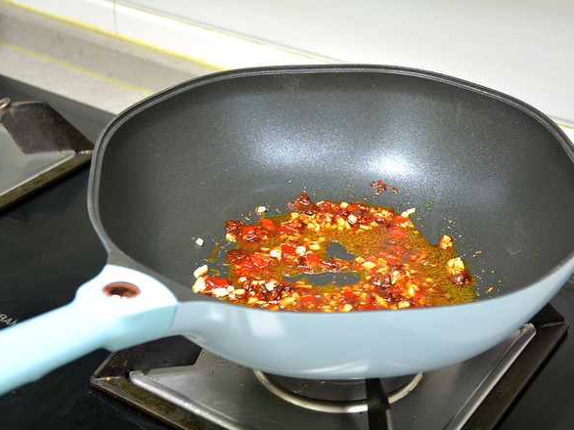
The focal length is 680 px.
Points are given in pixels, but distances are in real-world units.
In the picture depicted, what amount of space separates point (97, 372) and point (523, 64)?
700 mm

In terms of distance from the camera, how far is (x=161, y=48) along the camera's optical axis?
1310 millimetres

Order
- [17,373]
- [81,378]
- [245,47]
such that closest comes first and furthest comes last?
[17,373] < [81,378] < [245,47]

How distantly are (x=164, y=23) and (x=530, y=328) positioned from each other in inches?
34.7

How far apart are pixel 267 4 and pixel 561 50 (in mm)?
488

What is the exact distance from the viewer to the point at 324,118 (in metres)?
0.95

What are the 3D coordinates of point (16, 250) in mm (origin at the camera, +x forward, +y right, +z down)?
(892, -356, 47)

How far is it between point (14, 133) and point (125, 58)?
0.36m

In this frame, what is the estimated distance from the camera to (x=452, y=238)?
0.87m

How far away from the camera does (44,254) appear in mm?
889

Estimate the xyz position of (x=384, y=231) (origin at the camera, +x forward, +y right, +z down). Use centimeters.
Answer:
(88, 13, 2)

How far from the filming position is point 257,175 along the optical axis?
0.95 metres

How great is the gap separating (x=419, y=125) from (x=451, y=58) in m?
0.16

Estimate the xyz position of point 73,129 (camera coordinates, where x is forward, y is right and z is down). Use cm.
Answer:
(106, -33, -13)

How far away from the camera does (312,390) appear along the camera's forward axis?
67 centimetres

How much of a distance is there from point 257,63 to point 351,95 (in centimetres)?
33

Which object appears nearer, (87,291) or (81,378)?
(87,291)

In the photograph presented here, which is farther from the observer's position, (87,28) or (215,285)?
(87,28)

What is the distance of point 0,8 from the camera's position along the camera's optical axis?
4.81ft

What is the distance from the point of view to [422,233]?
0.89m

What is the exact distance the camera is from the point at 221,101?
91 cm

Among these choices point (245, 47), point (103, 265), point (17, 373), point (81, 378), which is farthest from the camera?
point (245, 47)

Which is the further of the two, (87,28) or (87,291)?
(87,28)
